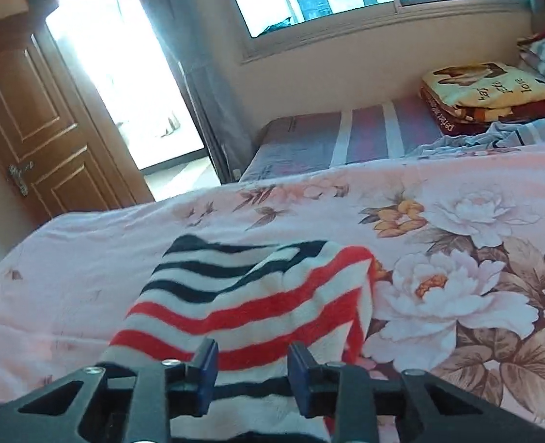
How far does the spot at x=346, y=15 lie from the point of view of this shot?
159.7cm
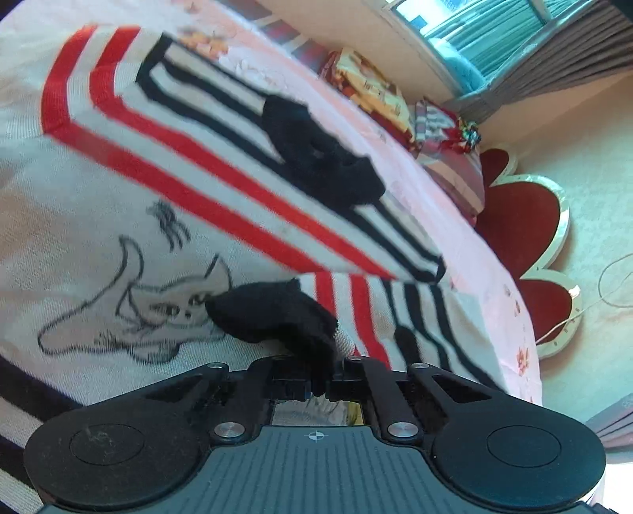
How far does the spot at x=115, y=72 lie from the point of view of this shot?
13.5cm
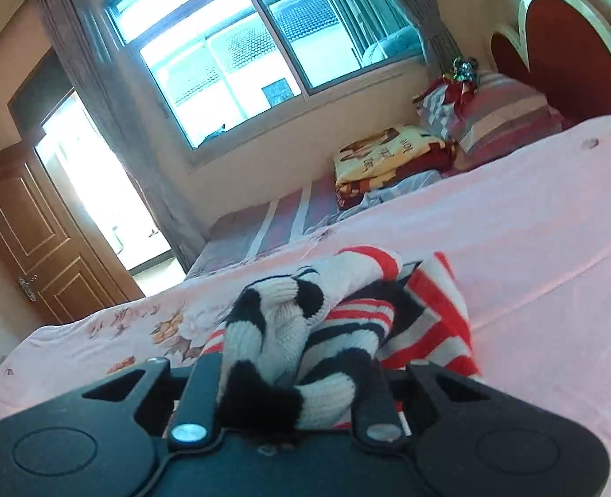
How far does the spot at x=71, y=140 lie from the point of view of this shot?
273.2cm
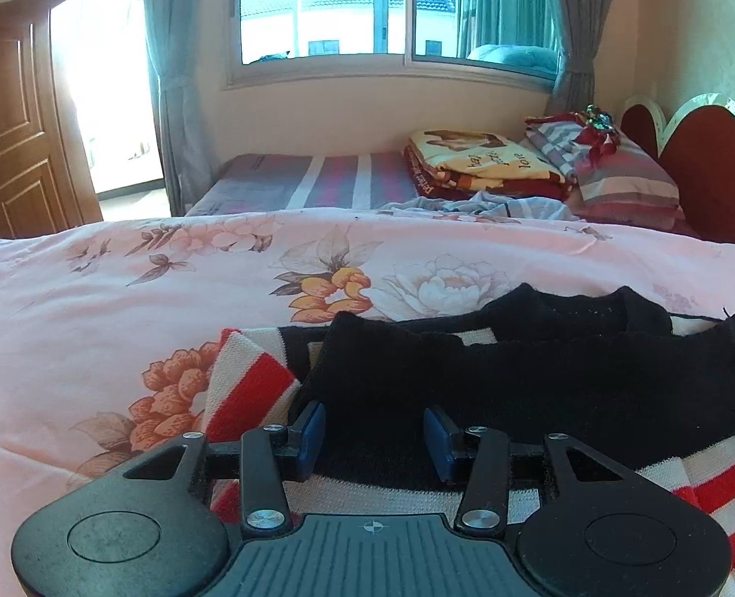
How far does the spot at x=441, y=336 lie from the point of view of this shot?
19.6cm
